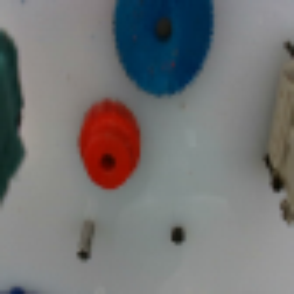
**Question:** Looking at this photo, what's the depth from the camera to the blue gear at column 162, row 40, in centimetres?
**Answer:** 19.9 centimetres.

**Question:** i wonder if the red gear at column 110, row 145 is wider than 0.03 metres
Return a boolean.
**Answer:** True

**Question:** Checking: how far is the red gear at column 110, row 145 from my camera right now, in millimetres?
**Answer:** 215 millimetres.

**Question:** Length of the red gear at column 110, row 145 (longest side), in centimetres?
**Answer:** 7.7 centimetres.

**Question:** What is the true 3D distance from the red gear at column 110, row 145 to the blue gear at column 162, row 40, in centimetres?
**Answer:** 9.4 centimetres.

